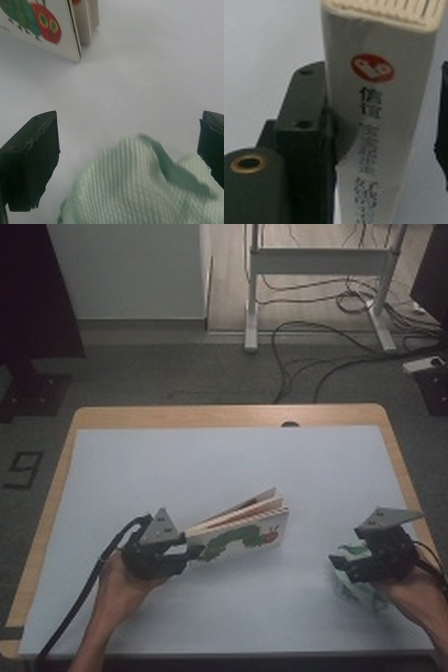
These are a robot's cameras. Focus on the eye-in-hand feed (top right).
Operator: please estimate depth for the surface at <385, 123>
No need to be exact.
Robot: 9 cm.
Operator: I'm wondering how far the surface at <385, 123> is from the surface at <298, 94>. No need to be exact.
Robot: 2 cm.
Operator: how far the surface at <438, 10> from the surface at <405, 58>
No need to be exact.
Robot: 1 cm.
